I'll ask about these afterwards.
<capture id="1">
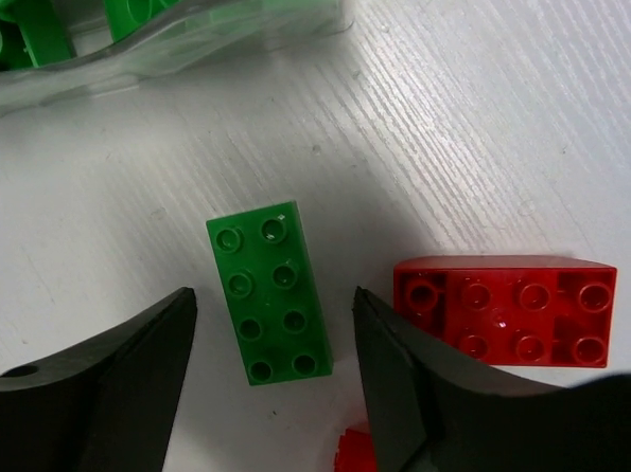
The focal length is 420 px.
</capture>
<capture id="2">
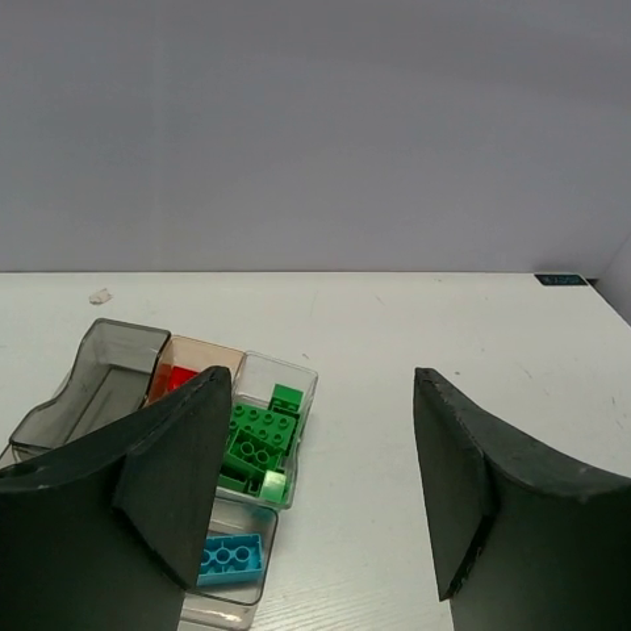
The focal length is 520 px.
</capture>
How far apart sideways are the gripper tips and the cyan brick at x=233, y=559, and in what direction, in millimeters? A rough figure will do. That's 82 mm left.
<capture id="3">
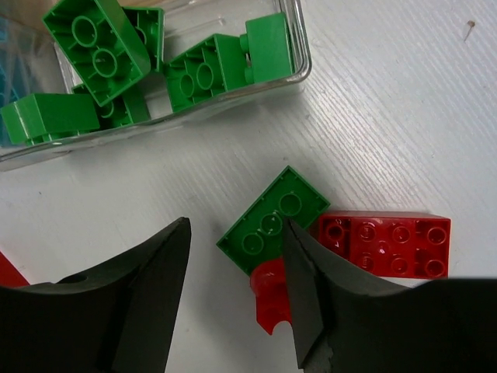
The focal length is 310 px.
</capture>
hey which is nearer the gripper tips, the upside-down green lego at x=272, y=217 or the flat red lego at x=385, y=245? It would be the upside-down green lego.
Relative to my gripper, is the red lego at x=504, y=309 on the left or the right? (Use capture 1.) For the red lego at x=504, y=309, it's right.
